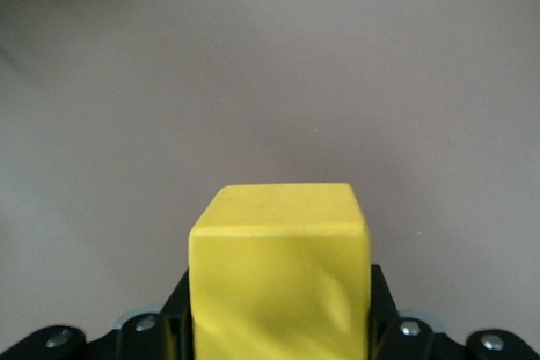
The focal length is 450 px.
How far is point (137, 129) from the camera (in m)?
0.541
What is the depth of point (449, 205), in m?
0.524
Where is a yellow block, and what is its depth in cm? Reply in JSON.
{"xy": [282, 250], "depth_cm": 12.3}
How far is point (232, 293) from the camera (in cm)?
12.3
